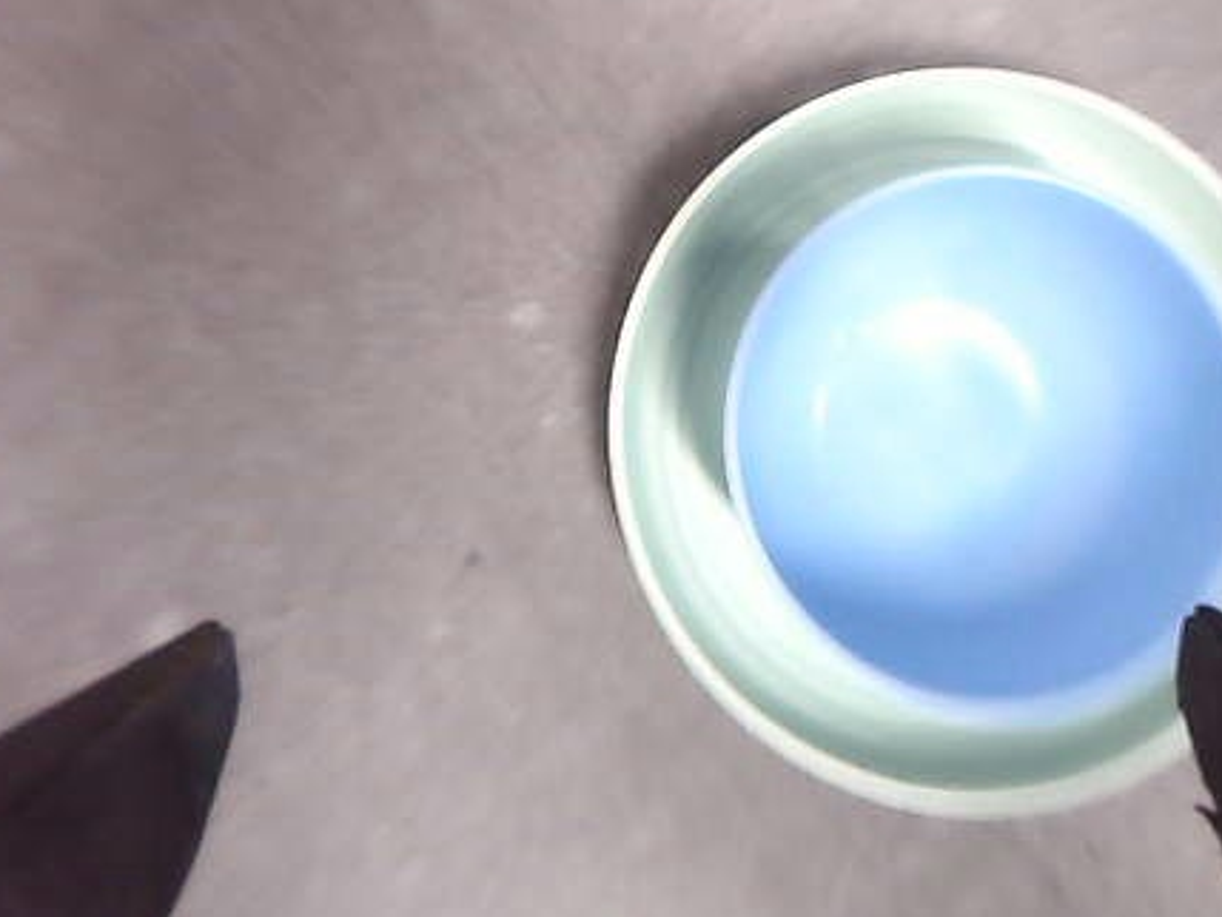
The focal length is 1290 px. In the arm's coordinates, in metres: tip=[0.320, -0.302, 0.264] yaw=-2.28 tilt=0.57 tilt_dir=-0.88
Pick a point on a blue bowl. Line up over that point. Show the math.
Blue bowl: at (998, 468)
Going straight down, the gripper lands at: (626, 623)
Gap right in the picture ≈ 0.107 m
Gap up in the picture ≈ 0.043 m
Picture right, in the arm's axes = (cos(yaw), sin(yaw)) = (cos(-2.28), sin(-2.28)) = (-0.651, -0.759)
Picture up, in the arm's axes = (-sin(yaw), cos(yaw)) = (0.759, -0.651)
Move = gap right · picture right + gap up · picture up = 0.107 · (-0.651, -0.759) + 0.043 · (0.759, -0.651) = (-0.037, -0.109) m
Goal = tip + move = (0.320, -0.302) + (-0.037, -0.109) = (0.283, -0.411) m
Length of the move = √((-0.037)² + (-0.109)²) = 0.115 m
Lined up before the move (within 0.02 m)? 0.115 ≥ 0.02, so no
